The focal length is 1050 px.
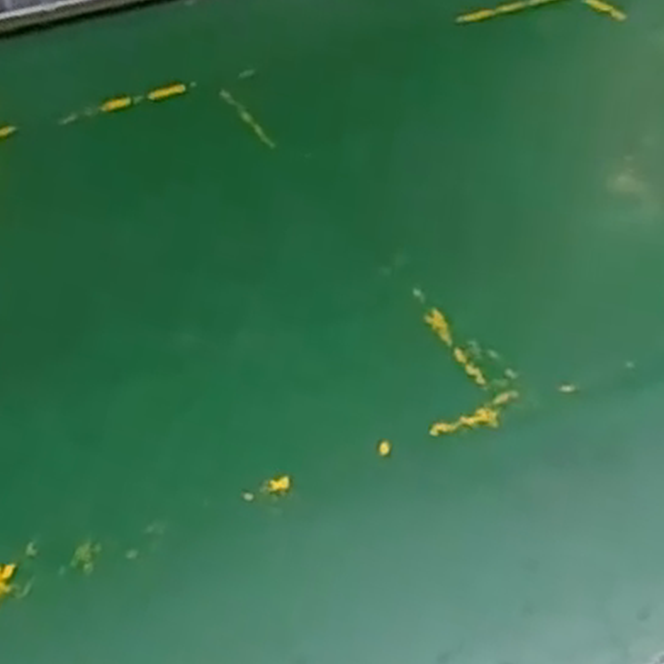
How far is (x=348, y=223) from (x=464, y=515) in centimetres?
26.6

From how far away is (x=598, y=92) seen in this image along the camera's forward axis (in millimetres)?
911

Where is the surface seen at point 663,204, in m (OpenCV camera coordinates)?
(0.240, -0.094, 0.797)

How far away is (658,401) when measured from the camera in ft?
2.05

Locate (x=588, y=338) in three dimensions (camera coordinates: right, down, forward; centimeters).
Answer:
(15.7, 0.3, 67.5)

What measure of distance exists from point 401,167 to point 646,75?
0.27m

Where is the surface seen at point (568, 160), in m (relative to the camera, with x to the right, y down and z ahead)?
(0.182, -0.134, 0.835)

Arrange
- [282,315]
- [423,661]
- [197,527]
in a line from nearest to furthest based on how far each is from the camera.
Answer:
[423,661], [197,527], [282,315]

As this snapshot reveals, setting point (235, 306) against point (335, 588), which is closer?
point (335, 588)

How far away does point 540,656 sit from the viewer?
19.92 inches

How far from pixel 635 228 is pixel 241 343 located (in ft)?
0.99

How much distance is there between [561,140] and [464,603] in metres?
0.45

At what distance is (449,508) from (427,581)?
0.158 feet

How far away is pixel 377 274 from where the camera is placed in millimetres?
722

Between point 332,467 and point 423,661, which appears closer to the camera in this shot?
point 423,661

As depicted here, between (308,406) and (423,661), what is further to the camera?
(308,406)

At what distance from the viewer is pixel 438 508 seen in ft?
1.87

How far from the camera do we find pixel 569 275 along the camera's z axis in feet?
2.39

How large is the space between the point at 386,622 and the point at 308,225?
32.8cm

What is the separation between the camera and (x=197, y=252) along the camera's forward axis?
0.75 m

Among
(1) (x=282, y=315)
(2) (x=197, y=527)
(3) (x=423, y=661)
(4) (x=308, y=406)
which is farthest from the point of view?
(1) (x=282, y=315)

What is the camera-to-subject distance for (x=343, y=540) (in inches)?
21.78

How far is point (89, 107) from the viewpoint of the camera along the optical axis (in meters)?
0.91
